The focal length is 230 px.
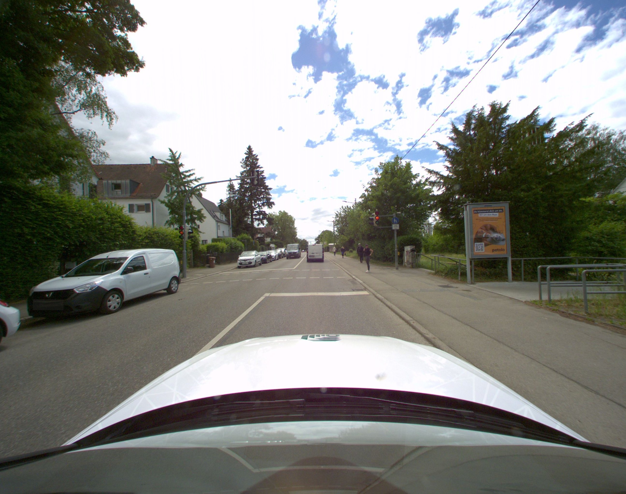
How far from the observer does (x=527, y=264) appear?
29.2ft

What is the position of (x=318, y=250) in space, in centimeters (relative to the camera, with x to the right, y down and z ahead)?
(8, 53, 2433)

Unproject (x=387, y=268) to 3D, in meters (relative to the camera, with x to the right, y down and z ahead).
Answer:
(4.66, 1.46, 15.50)

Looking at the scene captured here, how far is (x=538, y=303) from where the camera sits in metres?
5.54

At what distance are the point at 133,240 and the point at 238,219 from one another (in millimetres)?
41262

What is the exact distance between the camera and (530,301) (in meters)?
5.74

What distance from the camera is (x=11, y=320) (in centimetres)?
411

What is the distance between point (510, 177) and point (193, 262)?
2193 cm

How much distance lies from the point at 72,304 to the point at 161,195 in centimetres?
2293

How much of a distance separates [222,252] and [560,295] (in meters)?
25.6

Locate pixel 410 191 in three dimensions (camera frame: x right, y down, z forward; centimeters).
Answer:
(676, -389, 1692)

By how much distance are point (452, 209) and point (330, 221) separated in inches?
2185

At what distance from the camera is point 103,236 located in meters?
10.2

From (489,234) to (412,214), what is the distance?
10140mm

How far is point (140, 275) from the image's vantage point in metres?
7.53

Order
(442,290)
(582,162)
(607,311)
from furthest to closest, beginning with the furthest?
(582,162), (442,290), (607,311)

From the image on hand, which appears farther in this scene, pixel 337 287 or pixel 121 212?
pixel 121 212

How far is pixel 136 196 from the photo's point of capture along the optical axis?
2374 centimetres

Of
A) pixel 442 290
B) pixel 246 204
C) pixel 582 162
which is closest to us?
pixel 442 290

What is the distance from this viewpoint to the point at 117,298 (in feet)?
21.7

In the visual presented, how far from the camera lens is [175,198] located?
80.0 ft

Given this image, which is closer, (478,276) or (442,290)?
(442,290)
